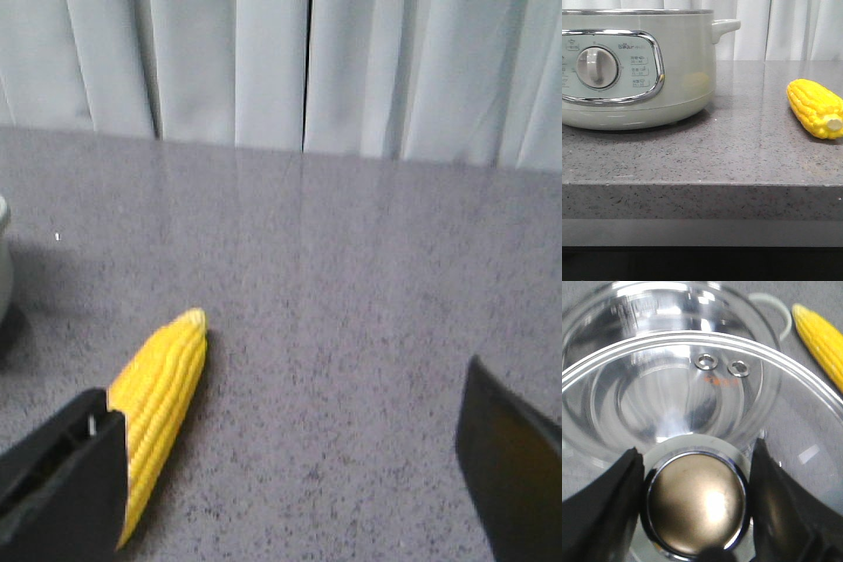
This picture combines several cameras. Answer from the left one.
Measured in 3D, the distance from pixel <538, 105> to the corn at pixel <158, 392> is 566mm.
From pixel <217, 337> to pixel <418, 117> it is 413mm.
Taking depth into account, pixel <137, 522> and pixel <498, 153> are 603mm apart.
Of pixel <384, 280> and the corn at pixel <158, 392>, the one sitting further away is pixel <384, 280>.
